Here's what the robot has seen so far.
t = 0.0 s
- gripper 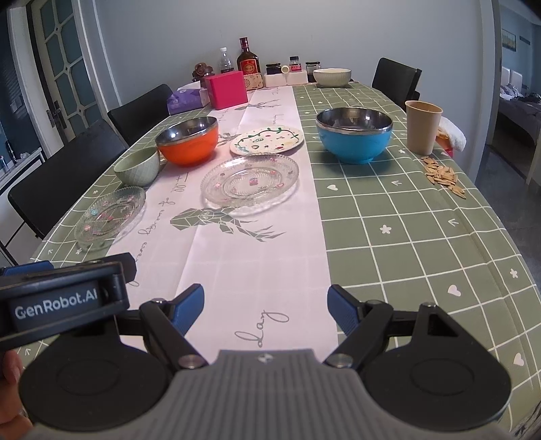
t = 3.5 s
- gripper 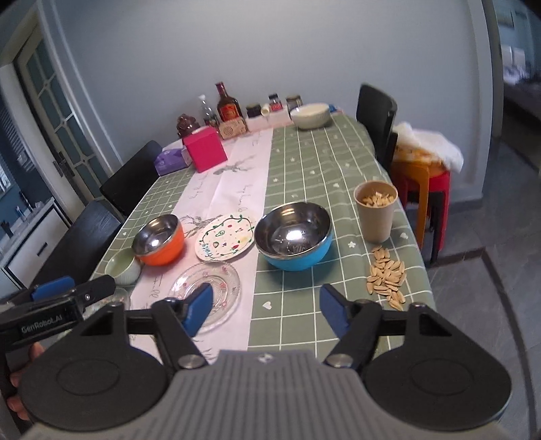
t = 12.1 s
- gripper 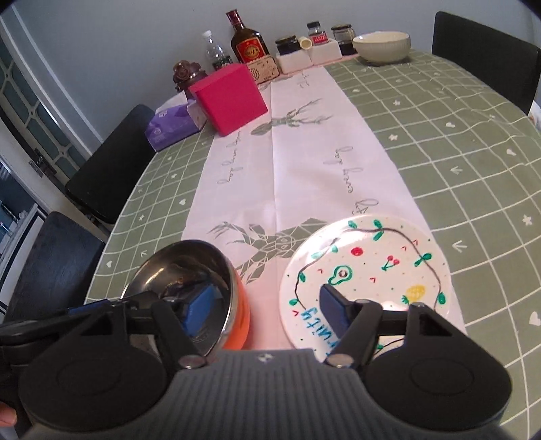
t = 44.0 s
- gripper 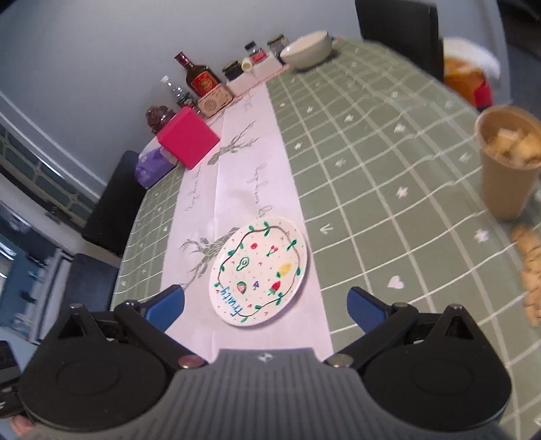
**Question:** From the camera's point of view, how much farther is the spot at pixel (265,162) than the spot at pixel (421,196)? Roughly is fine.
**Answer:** 8 inches.

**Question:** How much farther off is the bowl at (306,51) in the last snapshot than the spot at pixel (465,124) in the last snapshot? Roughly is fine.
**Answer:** 11 inches.

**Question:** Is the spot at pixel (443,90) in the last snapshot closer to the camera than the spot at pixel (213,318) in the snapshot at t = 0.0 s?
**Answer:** No.

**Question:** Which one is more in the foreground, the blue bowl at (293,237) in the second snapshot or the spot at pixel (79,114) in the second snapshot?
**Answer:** The blue bowl at (293,237) in the second snapshot.

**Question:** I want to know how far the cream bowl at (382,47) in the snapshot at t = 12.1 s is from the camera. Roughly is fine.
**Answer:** 16 inches.

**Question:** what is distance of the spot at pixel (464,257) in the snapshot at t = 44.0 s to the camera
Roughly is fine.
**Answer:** 7 inches.

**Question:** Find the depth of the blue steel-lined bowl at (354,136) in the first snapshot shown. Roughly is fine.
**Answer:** 13 inches.

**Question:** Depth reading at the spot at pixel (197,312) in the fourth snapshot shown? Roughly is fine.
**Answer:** 13 inches.

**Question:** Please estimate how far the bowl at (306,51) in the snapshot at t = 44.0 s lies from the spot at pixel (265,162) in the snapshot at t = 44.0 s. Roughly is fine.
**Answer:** 13 inches.

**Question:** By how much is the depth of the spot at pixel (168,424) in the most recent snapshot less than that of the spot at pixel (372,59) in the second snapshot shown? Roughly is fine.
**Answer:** 32 inches.

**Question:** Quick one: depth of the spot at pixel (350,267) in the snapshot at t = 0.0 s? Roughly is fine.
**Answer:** 9 inches.

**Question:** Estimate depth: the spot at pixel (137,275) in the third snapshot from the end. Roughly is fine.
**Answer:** 21 inches.

